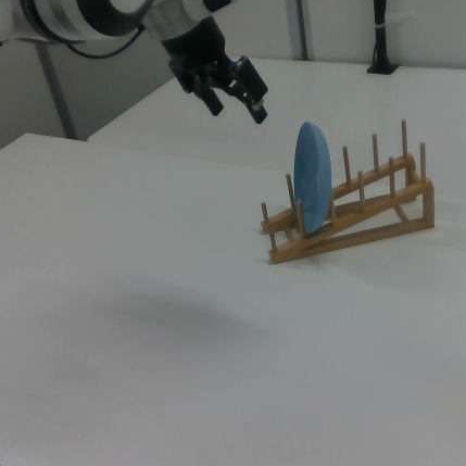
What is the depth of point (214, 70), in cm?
87.4
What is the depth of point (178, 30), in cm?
80.8
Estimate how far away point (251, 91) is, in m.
0.863
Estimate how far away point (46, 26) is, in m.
0.740
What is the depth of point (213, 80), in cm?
88.0
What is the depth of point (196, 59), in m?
0.845
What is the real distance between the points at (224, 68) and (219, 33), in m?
0.046
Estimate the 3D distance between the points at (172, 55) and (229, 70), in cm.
7.6
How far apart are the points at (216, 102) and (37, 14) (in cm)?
30.5
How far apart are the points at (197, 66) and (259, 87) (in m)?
0.086
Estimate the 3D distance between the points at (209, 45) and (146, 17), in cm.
8.6
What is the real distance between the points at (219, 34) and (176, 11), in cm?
8.0
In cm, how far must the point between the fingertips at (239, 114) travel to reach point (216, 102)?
4.5
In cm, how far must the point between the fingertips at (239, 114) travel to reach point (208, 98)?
5.3
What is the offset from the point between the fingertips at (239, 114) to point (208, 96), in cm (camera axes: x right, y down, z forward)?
-4.6, -2.8, 0.5
